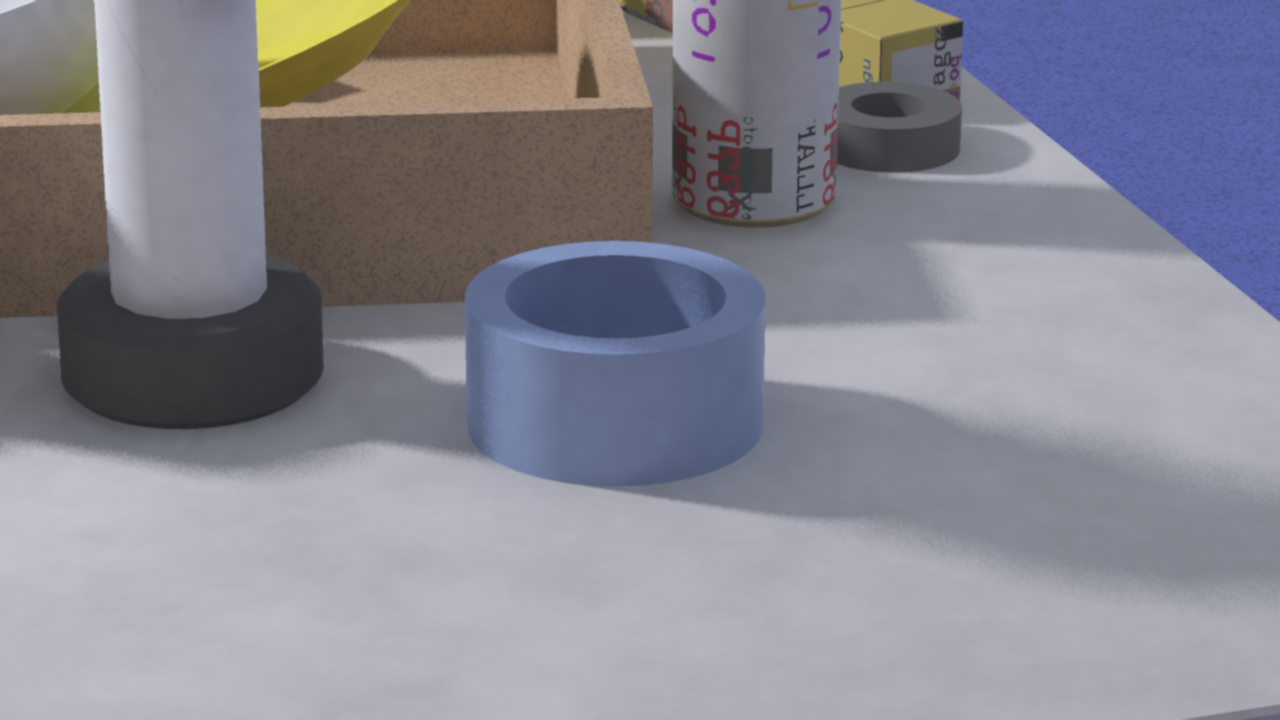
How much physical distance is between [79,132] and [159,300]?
10.0cm

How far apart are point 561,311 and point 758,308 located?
0.273ft

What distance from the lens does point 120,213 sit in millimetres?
1268

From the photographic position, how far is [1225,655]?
3.681ft

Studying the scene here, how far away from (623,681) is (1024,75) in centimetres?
315.1

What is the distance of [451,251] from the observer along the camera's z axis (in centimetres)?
137.3

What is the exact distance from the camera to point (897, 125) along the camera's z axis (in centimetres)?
151.0

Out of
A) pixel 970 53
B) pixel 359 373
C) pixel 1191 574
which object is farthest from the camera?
pixel 970 53

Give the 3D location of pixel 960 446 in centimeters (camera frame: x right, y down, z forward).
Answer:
(11.0, 3.0, 126.3)

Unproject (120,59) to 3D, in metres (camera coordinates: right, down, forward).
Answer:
(-0.175, -0.101, 1.243)

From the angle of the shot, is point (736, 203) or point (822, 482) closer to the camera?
point (822, 482)

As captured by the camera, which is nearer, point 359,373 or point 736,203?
point 359,373

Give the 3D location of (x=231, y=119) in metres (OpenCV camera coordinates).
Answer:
(-0.139, -0.082, 1.254)

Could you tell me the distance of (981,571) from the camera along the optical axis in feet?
3.85

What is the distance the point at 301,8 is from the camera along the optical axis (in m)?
1.53

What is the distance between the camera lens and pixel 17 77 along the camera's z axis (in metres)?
1.38

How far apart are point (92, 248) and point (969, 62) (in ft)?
9.69

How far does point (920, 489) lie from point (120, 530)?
0.870ft

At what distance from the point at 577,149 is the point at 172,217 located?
0.17m

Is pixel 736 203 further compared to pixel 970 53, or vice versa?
pixel 970 53

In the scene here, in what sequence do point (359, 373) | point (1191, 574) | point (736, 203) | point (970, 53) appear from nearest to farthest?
point (1191, 574) → point (359, 373) → point (736, 203) → point (970, 53)

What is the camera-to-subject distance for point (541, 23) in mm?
1644

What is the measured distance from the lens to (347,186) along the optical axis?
135.9cm
